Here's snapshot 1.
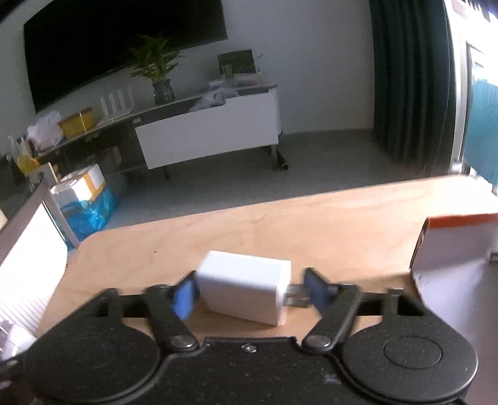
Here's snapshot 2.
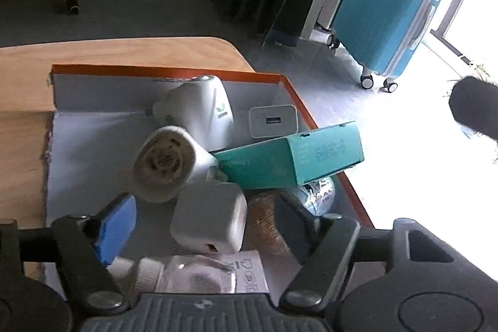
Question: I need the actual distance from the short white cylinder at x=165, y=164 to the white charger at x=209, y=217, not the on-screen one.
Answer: 4.7cm

